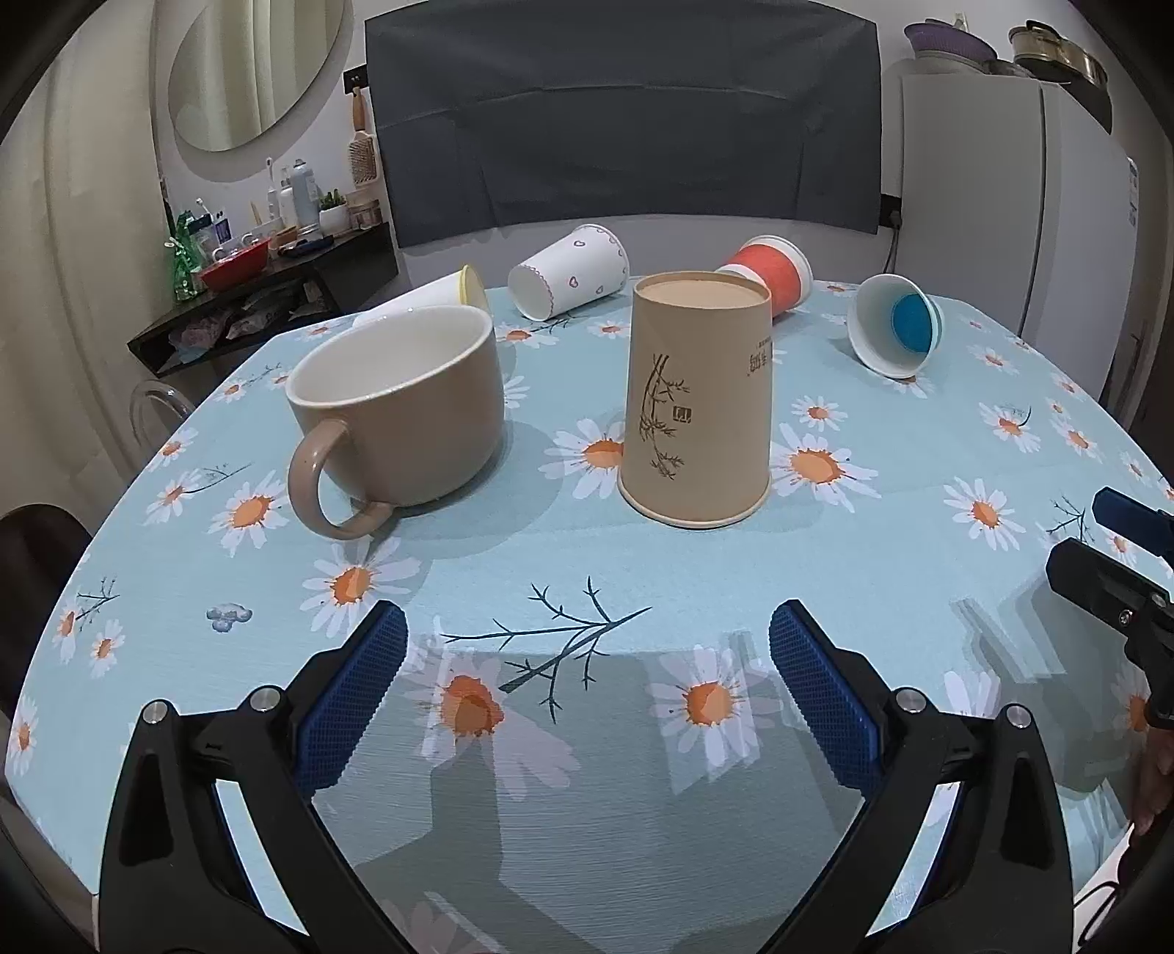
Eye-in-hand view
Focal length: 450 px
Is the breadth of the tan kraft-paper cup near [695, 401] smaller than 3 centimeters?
No

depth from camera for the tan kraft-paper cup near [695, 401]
The depth is 15.3 centimeters.

